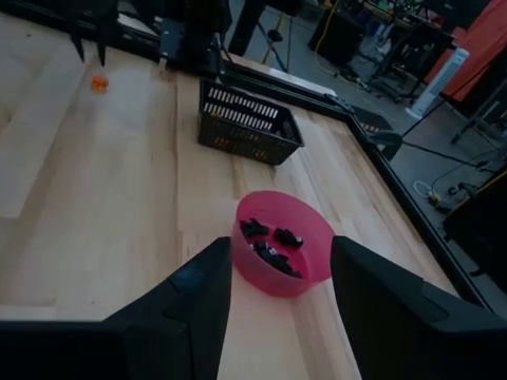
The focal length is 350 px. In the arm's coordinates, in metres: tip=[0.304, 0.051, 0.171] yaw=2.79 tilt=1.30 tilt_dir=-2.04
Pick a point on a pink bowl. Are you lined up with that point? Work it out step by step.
Pink bowl: pixel (273, 207)
Going straight down, the gripper lands: below the picture
Gap right in the picture ~ 0.085 m
Gap up in the picture ~ 0.229 m
Picture right, in the arm's axes = (cos(yaw), sin(yaw)) = (cos(2.79), sin(2.79)) = (-0.939, 0.344)
Picture up, in the arm's axes = (-sin(yaw), cos(yaw)) = (-0.344, -0.939)
Move = gap right * picture right + gap up * picture up = 0.085 * (-0.939, 0.344) + 0.229 * (-0.344, -0.939) = (-0.159, -0.186) m
New position = tip + move = (0.304, 0.051) + (-0.159, -0.186) = (0.145, -0.135) m
Distance to move = sqrt((-0.159)**2 + (-0.186)**2) = 0.245 m
Lined up (within 0.02 m)? 0.245 >= 0.02, so no
